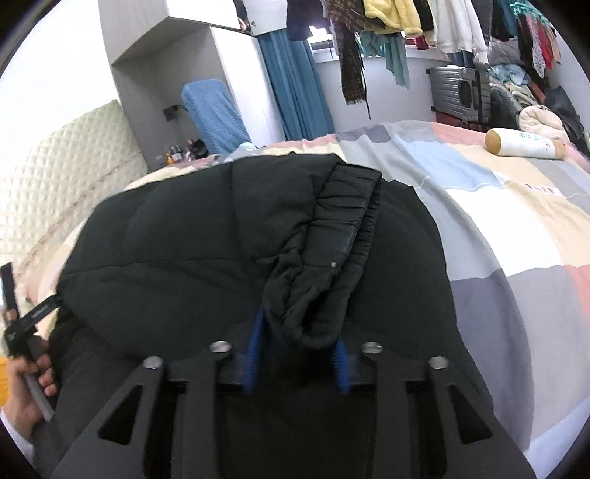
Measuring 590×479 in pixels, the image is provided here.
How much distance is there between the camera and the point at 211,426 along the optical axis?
1.54 inches

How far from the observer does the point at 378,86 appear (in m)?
1.452

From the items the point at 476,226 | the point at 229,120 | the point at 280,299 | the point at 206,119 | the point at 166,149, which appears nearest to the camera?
the point at 280,299

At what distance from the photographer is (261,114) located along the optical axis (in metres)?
1.367

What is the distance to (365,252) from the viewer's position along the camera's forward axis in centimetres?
11.1

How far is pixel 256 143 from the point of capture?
1.307 meters

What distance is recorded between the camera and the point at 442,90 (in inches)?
44.64

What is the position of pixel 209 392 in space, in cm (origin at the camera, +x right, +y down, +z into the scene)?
(-2.4, 4.1, 5.1)

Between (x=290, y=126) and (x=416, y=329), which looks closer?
(x=416, y=329)

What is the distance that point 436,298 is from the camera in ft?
0.345

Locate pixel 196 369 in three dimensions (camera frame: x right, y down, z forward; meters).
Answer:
(-0.031, 0.040, 0.061)

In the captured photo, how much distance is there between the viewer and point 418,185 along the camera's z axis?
31.4 centimetres

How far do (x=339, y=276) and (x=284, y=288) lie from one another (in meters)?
0.026

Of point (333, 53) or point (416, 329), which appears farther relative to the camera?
point (333, 53)

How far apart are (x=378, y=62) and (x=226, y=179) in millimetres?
1986

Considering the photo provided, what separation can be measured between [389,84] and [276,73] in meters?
0.947

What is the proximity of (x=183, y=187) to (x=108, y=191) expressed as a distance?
934mm

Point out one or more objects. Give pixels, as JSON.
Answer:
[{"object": "bedspread", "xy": [497, 220]}, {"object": "jacket", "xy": [192, 235]}, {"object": "grey suitcase", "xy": [460, 88]}, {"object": "bolster pillow", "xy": [523, 144]}]
